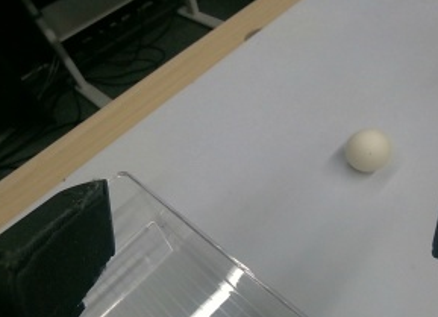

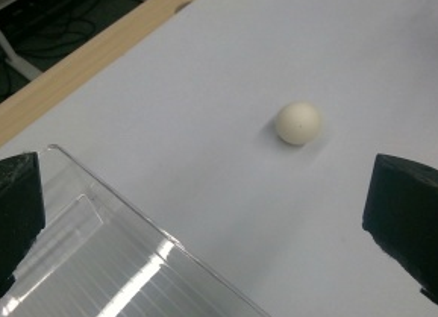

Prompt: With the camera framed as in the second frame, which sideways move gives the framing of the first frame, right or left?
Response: Left.

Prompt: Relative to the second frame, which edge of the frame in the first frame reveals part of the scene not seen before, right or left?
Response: Left.

